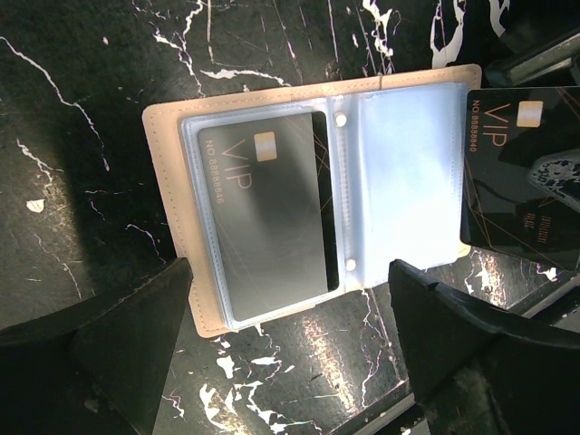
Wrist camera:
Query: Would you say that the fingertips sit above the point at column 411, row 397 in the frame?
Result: Yes.
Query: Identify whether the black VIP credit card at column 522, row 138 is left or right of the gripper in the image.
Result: Hmm, right.
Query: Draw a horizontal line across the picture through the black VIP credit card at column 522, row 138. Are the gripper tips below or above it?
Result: The gripper tips appear below the black VIP credit card at column 522, row 138 in the picture.
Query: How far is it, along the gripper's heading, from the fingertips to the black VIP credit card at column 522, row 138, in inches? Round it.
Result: Around 2 in to go.
